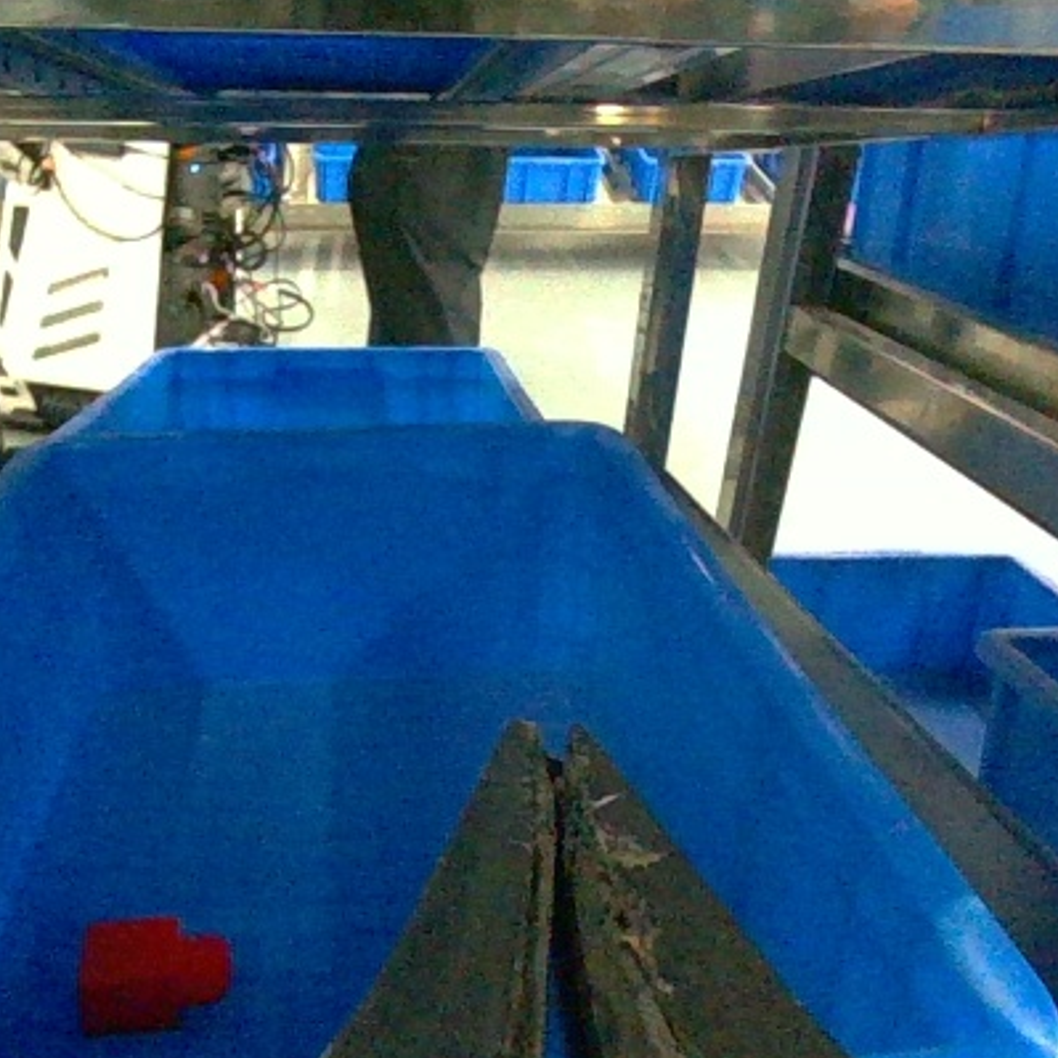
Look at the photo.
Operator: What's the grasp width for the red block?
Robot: ~2.3 in
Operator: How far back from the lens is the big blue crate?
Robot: ~11.9 in
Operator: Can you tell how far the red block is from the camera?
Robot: ~16.1 in
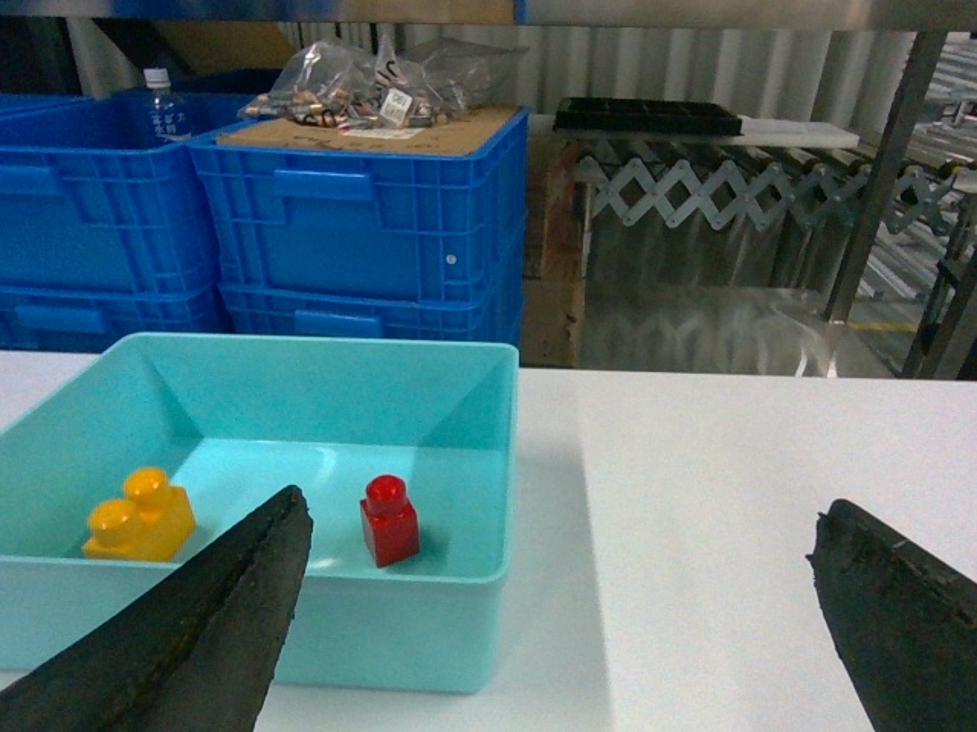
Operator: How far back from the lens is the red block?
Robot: ~15.5 in
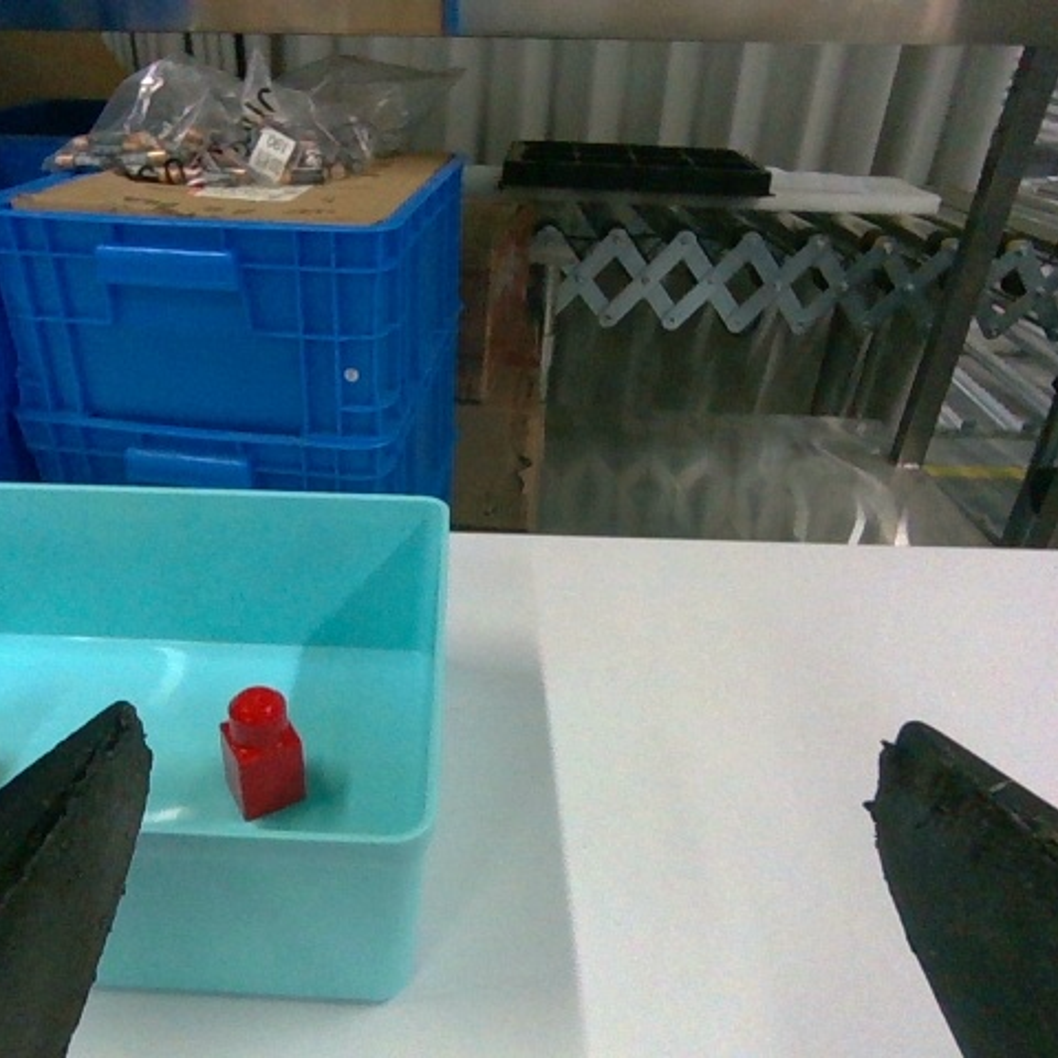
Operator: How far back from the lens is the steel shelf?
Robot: ~45.7 in
